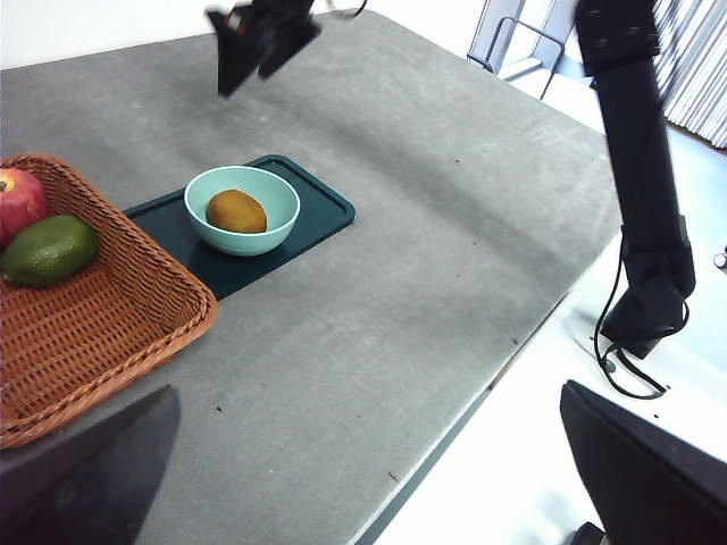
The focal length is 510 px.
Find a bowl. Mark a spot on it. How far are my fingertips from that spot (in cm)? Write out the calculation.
Where the fingertips would meet: at (376, 397), depth ≈ 12.3 cm
Bowl: at (241, 242), depth ≈ 53.9 cm
Forward = object depth − fingertip depth = 53.9 − 12.3 = 41.6 cm
Right of the fingertips ≈ -13.8 cm
Down from the fingertips ≈ -6.2 cm
Total distance = √(forward² + right² + down²) = √(41.6² + (-13.8)² + (-6.2)²) = 44.3 cm
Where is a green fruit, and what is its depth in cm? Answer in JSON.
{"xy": [49, 251], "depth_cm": 45.4}
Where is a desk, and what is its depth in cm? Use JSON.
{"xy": [432, 261], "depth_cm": 63.8}
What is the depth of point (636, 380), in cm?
56.1
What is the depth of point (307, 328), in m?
0.525
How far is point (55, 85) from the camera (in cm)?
73.1
